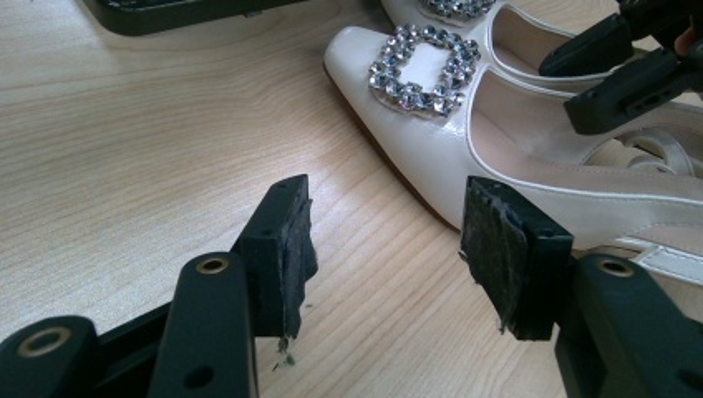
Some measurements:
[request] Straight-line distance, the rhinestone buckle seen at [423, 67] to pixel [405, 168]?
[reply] 4.5 cm.
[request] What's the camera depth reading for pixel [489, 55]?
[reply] 17.8 cm.
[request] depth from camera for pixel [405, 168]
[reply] 16.5 cm.
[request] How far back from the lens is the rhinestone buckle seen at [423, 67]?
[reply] 15.9 cm.
